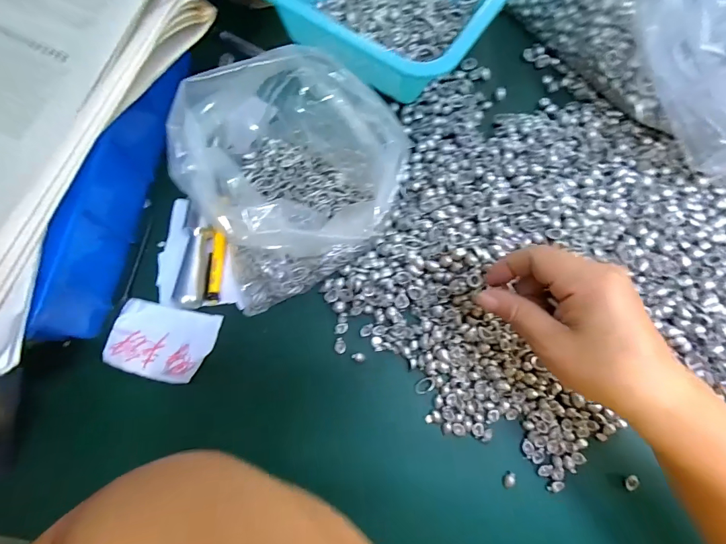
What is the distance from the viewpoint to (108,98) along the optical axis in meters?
0.23

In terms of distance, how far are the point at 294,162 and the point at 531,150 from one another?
205 mm

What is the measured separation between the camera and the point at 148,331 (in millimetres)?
298

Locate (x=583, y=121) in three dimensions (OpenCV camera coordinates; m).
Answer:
(0.204, -0.139, 0.363)

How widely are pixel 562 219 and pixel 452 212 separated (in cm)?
9.3

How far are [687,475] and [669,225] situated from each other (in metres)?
0.20

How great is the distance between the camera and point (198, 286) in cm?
29.8

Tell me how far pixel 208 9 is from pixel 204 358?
249mm

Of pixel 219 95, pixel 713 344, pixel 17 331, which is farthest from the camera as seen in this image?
pixel 713 344

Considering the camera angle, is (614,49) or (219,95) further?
(614,49)

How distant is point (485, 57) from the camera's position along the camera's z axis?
0.40m

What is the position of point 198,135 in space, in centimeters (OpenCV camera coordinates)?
(-11.3, -9.4, 27.1)

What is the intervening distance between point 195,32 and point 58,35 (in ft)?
0.26

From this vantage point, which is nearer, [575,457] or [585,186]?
[575,457]

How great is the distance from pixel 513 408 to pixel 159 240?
30.5 centimetres

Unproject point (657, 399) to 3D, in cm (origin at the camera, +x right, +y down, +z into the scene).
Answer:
(15.2, 6.6, 20.3)

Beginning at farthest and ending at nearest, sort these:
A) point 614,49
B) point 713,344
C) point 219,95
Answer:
point 614,49 → point 713,344 → point 219,95

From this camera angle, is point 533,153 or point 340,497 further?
point 533,153

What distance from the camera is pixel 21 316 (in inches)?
8.25

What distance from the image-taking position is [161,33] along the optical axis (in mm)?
244

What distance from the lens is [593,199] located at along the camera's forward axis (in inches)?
13.05

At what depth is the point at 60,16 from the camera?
0.767 ft

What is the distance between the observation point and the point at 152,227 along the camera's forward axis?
31.9 centimetres
